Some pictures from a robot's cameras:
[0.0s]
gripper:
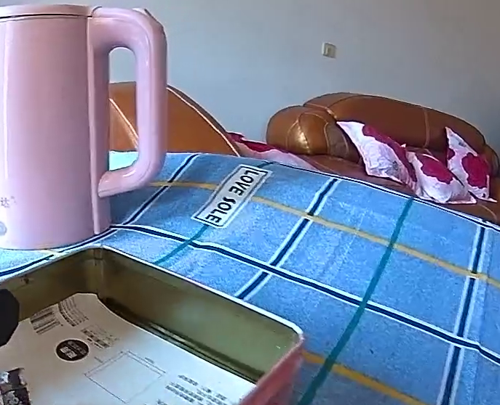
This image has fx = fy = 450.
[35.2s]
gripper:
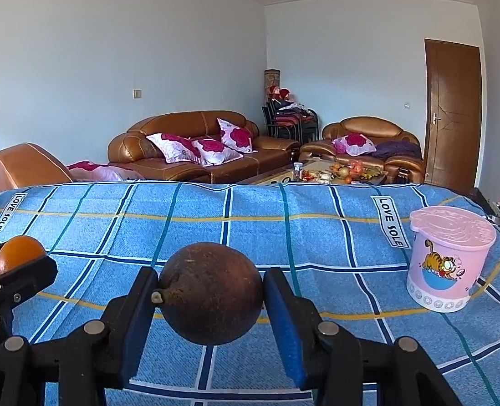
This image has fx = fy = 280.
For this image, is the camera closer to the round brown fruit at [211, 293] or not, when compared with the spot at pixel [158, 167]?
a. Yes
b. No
a. Yes
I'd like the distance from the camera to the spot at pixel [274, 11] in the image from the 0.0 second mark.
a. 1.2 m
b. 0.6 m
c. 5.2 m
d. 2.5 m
d. 2.5 m
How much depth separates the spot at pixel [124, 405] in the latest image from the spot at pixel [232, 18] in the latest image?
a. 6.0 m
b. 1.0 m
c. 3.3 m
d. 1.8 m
c. 3.3 m
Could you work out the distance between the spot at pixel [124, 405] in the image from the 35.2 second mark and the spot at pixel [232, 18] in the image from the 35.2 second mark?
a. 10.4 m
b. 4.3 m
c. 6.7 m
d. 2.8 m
b. 4.3 m
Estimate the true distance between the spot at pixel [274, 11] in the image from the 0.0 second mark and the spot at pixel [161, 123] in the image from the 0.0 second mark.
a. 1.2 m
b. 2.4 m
b. 2.4 m
